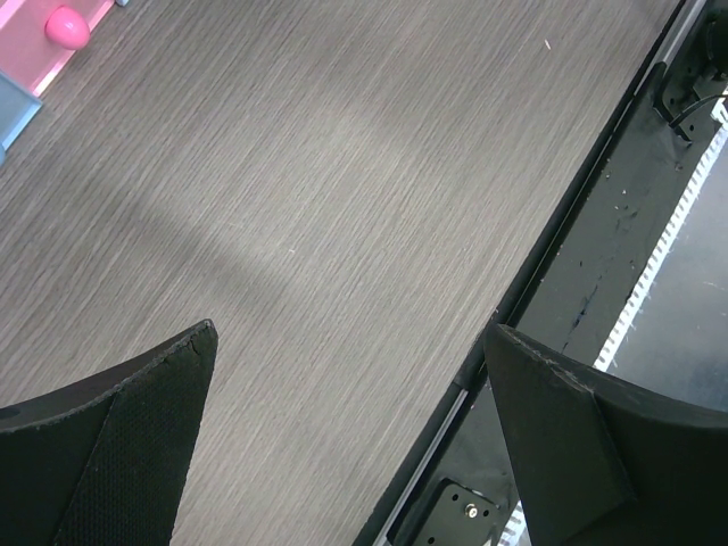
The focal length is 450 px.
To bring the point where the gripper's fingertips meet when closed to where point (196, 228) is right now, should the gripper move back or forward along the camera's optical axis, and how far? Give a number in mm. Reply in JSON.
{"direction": "forward", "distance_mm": 136}

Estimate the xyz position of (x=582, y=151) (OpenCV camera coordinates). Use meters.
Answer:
(0.201, -0.114, 0.410)

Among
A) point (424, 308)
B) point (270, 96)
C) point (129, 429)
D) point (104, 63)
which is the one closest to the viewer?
point (129, 429)

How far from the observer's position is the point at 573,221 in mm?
415

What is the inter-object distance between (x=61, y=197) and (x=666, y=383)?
1.904 feet

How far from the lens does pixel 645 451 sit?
0.070 metres

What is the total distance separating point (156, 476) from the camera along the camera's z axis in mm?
104

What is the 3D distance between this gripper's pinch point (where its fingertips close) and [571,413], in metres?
0.074

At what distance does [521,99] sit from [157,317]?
1.089 ft

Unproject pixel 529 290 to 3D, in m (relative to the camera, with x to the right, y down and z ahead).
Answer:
(0.150, 0.014, 0.405)

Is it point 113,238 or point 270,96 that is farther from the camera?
point 270,96

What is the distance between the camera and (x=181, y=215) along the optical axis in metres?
0.281

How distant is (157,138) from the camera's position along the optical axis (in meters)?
0.272

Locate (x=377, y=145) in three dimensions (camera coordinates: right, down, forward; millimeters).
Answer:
(9, -96, 329)

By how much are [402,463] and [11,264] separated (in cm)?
30.3

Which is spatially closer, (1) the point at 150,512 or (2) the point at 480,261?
(1) the point at 150,512

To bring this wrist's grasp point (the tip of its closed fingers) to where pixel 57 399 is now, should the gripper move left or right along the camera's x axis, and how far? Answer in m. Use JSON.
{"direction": "left", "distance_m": 0.054}

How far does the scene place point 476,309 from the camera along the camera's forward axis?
0.378 metres

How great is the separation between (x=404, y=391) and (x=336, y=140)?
200 mm

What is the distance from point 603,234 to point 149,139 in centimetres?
39.7

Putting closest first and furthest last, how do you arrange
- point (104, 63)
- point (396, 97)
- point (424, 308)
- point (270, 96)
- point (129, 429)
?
point (129, 429), point (104, 63), point (270, 96), point (396, 97), point (424, 308)

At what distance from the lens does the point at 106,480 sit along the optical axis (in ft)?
0.271

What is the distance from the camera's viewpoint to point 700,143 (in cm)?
46.8

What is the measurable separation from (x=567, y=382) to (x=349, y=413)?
0.265 meters

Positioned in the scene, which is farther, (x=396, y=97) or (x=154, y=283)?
(x=396, y=97)

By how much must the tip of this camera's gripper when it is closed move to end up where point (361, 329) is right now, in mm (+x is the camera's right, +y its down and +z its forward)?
(0, 22, 188)

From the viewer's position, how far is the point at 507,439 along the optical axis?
5.16 inches
